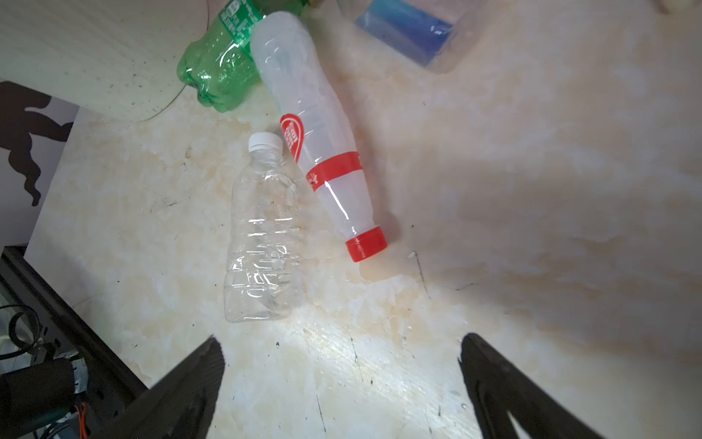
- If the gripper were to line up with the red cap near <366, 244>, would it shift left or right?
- right
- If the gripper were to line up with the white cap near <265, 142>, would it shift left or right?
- left
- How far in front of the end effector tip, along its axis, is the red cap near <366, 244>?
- 9.0 centimeters
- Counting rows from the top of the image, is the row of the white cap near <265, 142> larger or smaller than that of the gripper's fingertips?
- smaller
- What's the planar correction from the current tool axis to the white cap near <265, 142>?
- 6.7 centimeters to the left, 3.6 centimeters up
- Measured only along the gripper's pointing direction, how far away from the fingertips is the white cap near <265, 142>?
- 16.9 centimeters
